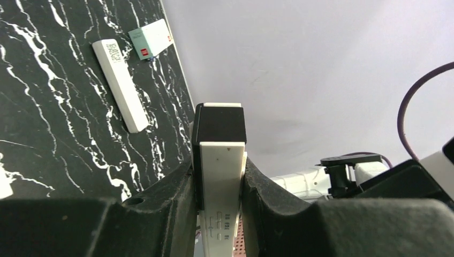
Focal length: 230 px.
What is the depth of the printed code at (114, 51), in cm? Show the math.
Physical size ≈ 2.8 cm
Edge pixels: (111, 43), (118, 61)
Apparent size = sqrt((118 - 111)^2 + (61 - 43)^2) = 19 px
Depth = focal length * physical size / apparent size = 230 * 2.8 / 19 = 33.9 cm
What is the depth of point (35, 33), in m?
0.261
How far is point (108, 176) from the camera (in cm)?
33.1
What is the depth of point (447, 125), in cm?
63.9
